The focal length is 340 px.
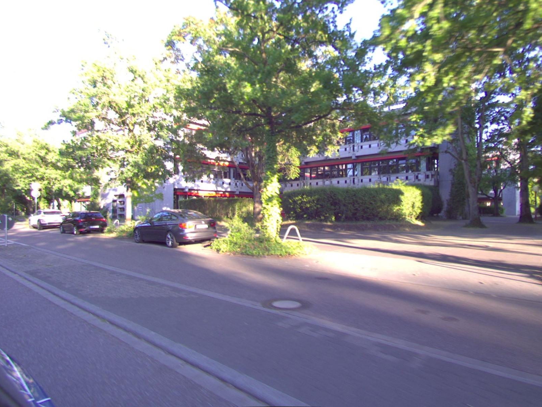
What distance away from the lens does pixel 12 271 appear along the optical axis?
27.0ft

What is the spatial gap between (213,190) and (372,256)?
3725 cm

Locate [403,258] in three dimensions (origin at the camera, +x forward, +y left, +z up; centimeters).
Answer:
(987, -393, -158)

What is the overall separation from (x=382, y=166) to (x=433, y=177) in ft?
21.9

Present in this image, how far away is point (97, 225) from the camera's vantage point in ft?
70.0

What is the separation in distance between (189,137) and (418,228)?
16.9 m

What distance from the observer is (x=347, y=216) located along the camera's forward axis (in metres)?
19.6

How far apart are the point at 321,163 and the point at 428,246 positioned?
35.8 meters

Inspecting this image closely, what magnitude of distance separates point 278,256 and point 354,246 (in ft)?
13.0

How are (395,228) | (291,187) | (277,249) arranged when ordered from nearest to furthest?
(277,249) < (395,228) < (291,187)

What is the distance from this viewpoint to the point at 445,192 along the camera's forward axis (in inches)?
1447

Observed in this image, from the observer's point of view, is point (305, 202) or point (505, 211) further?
point (505, 211)

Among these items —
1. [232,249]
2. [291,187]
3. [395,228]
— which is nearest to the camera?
[232,249]

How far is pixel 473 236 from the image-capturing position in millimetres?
16169

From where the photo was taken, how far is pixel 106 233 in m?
19.5

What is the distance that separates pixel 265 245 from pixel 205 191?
117ft

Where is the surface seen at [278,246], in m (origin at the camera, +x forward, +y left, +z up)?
(10.96, -0.27, -1.33)

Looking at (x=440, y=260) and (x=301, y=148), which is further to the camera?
(x=301, y=148)

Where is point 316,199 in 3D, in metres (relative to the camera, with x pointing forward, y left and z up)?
(20.32, -2.76, 0.24)

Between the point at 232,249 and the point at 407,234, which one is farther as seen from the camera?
the point at 407,234

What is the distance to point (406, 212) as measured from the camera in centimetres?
2008

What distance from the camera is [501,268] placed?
8.00 metres

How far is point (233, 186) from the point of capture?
4862 cm
